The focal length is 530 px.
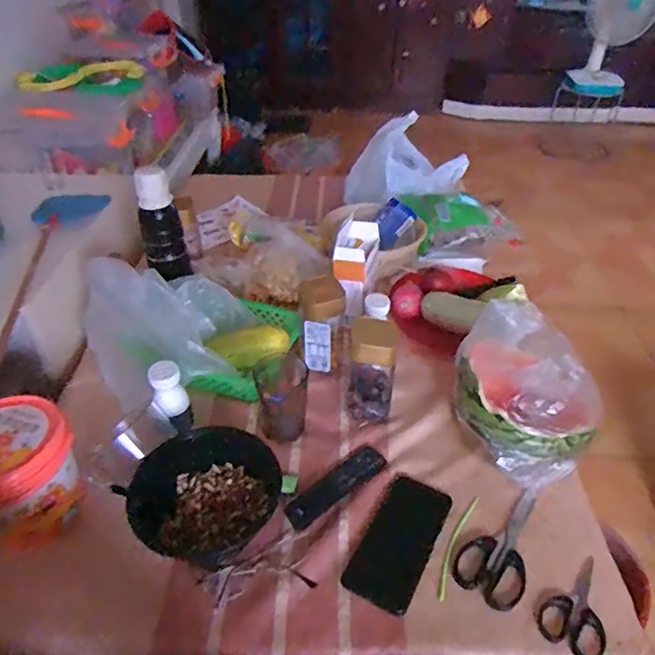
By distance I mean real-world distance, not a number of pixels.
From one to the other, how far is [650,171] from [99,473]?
8.595ft

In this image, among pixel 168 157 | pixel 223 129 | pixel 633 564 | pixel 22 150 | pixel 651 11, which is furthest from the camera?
pixel 651 11

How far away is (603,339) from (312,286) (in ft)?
4.224

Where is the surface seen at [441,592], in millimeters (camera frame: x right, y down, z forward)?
(123, 287, 576)

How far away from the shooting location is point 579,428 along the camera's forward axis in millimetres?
606

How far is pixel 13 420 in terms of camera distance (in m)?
0.596

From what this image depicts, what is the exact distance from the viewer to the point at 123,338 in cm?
81.4

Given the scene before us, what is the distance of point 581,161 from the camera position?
251.0 centimetres

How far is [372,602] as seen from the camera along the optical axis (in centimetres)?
56.7

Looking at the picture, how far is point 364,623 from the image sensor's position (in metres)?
0.553

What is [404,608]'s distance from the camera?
1.850 ft

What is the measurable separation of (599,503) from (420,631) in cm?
84.7

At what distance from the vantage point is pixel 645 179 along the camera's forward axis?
2.362 metres

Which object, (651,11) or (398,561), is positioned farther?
(651,11)

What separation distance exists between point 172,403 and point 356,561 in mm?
307

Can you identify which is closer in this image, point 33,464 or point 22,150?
point 33,464

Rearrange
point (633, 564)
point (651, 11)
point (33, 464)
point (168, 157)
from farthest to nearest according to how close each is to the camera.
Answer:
1. point (651, 11)
2. point (168, 157)
3. point (633, 564)
4. point (33, 464)

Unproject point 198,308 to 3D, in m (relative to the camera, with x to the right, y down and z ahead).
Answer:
(-0.199, -0.030, 0.824)

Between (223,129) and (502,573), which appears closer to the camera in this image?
(502,573)

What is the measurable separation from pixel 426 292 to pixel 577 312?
3.627 feet

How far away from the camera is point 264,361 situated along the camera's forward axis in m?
0.756

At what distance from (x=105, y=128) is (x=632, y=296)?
1662 millimetres

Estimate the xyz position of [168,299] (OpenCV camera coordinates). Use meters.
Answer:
(-0.241, -0.042, 0.809)
